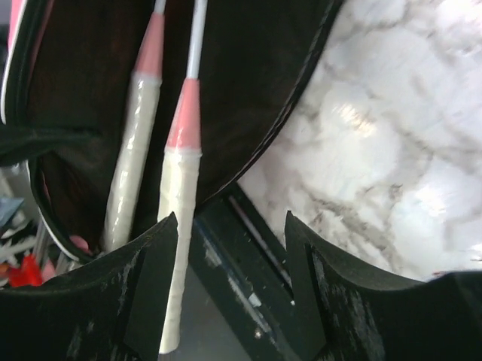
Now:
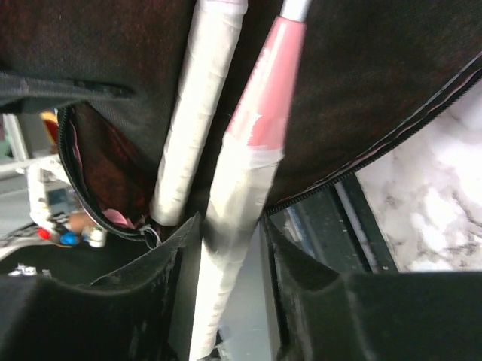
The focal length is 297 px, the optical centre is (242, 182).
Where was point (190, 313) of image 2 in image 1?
on the gripper
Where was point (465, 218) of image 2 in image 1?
[310, 199]
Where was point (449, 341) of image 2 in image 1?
on the gripper
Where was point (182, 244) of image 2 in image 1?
on the gripper
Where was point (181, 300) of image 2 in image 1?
on the gripper
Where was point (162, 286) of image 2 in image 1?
on the gripper
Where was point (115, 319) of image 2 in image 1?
on the gripper
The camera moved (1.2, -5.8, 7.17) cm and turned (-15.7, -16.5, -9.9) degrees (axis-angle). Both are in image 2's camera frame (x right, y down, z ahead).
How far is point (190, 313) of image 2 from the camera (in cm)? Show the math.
Match in image 1: it moves with the camera, so can't triangulate
Estimated depth ≈ 11.6 cm
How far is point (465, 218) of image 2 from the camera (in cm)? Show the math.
Match in image 1: (310, 199)
Lens distortion: small
With the camera's turn undone = (310, 199) rotated by (15.7, 16.5, 9.9) degrees = (414, 135)
Disparity in y = 135 − 218 = -83 px
Pixels from centre = 135 − 182 = -47 px
Depth = (focal length × move down − pixels from centre × move ahead) ÷ disparity = (297 × (-5.8) − (-47) × 7.17) ÷ (-83) = (-1722.6 − (-336.99)) ÷ (-83) = -1385.61 ÷ (-83) = 16.7 cm
